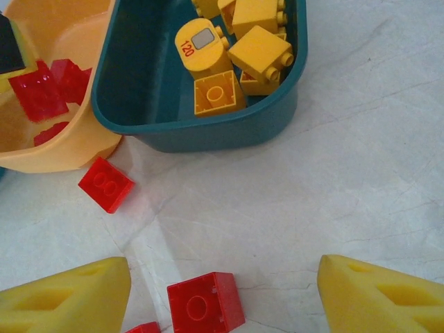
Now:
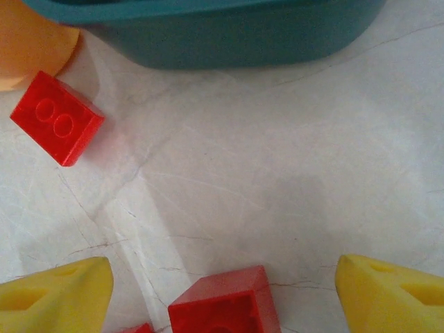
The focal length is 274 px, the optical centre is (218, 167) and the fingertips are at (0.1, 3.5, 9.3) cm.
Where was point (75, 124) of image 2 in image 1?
[117, 187]
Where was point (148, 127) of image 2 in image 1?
[162, 189]
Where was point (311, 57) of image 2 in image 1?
[259, 142]
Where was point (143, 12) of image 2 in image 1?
[159, 128]
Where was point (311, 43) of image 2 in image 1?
[257, 135]
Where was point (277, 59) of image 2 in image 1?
[237, 145]
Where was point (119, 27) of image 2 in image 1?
[148, 134]
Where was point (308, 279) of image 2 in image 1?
[263, 283]
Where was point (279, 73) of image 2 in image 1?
[241, 152]
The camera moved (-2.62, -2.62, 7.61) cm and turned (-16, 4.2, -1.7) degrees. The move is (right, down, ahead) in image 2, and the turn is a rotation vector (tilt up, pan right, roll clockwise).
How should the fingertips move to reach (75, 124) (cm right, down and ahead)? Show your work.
In image 1: (117, 187)
Lens distortion: small
Corrected for the turn = (117, 187) rotated by (16, -4.2, 1.7) degrees = (92, 106)
Shift in y = 106 − 124 = -18 px
Pixels from centre = 106 − 167 = -61 px
Depth = (focal length × move down − pixels from centre × move ahead) ÷ shift = (274 × (-2.62) − (-61) × 7.61) ÷ (-18) = (-717.88 − (-464.21)) ÷ (-18) = -253.67 ÷ (-18) = 14.1 cm
Right of the camera = (x − centre x) × depth ÷ focal length = (75 − 218) × 14.1 ÷ 274 = -7.4 cm
Down from the camera = (y − centre y) × depth ÷ focal length = (124 − 167) × 14.1 ÷ 274 = -2.2 cm
From the fingertips = (right, down, depth) − fingertips = (-7.4, -2.2, 14.1) − (0.1, 3.5, 9.3) = (-7.5, -5.7, 4.8) cm
If I closed now, would that point be between the fingertips? no
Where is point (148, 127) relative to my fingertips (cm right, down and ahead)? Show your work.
In image 1: (162, 189)
Lens distortion: small
Corrected for the turn = (162, 189) rotated by (16, -4.2, 1.7) degrees = (140, 109)
Shift in y = 109 − 127 = -18 px
Pixels from centre = 109 − 167 = -58 px
Depth = (focal length × move down − pixels from centre × move ahead) ÷ shift = (274 × (-2.62) − (-58) × 7.61) ÷ (-18) = (-717.88 − (-441.38)) ÷ (-18) = -276.5 ÷ (-18) = 15.4 cm
Right of the camera = (x − centre x) × depth ÷ focal length = (148 − 218) × 15.4 ÷ 274 = -3.9 cm
Down from the camera = (y − centre y) × depth ÷ focal length = (127 − 167) × 15.4 ÷ 274 = -2.2 cm
From the fingertips = (right, down, depth) − fingertips = (-3.9, -2.2, 15.4) − (0.1, 3.5, 9.3) = (-4.0, -5.7, 6.1) cm
If I closed now, would that point be between the fingertips? no
